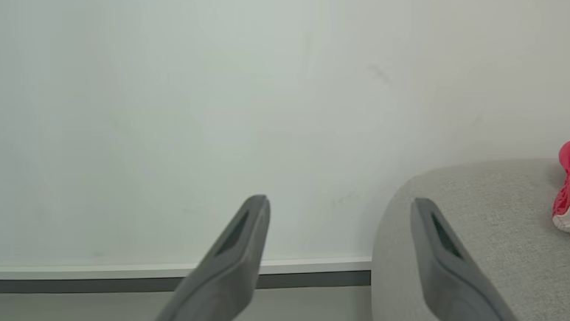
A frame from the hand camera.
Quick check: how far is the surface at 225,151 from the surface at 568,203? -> ~50.5 centimeters
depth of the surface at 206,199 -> ~68.4 centimeters
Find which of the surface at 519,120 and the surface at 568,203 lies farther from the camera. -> the surface at 519,120
